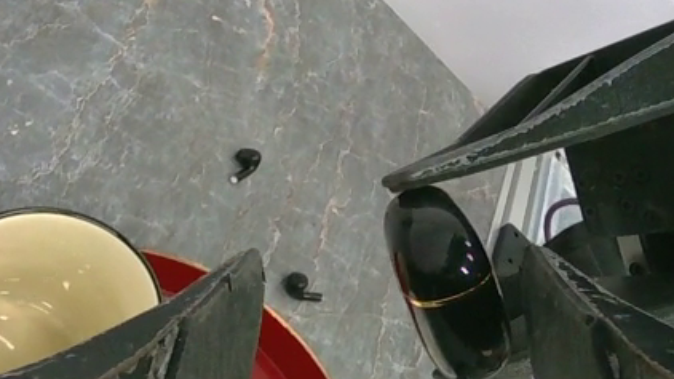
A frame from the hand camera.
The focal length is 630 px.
**Approach-axis distance from fingertips to the cream mug at column 15, row 298, please. A rough figure will do.**
around 7 cm

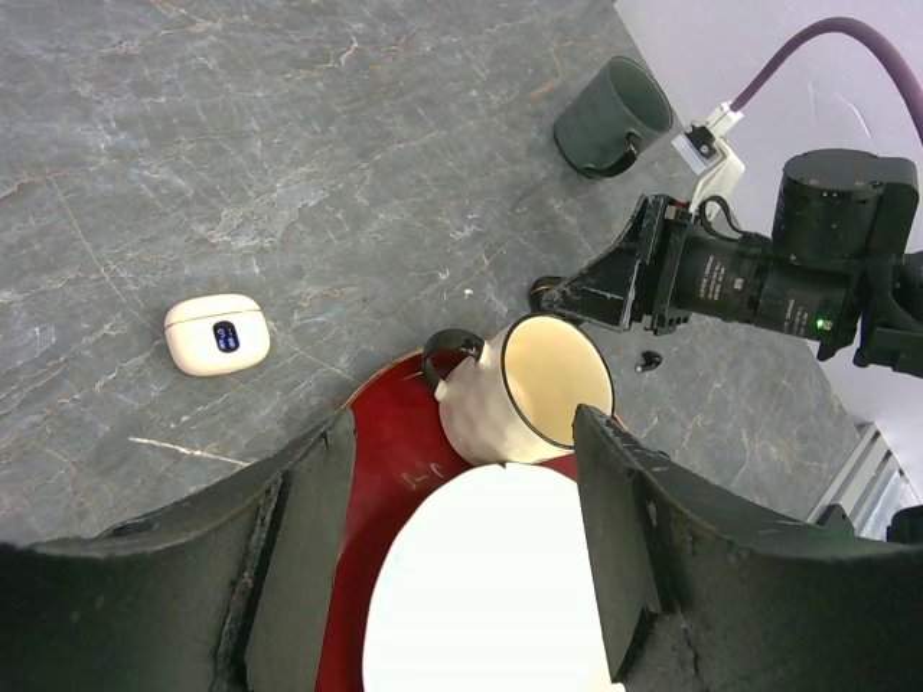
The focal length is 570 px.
**Approach-axis distance from fingertips to the white charging case at column 218, row 336, please. A rough figure will do.**
around 12 cm

